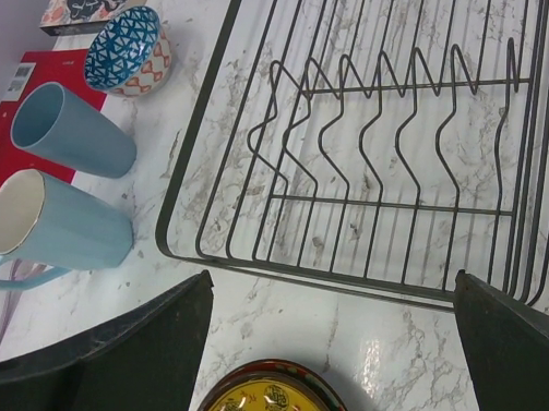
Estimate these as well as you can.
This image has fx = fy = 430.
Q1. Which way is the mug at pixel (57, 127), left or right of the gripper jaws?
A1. Left.

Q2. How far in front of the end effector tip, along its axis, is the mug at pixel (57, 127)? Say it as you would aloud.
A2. Ten inches.

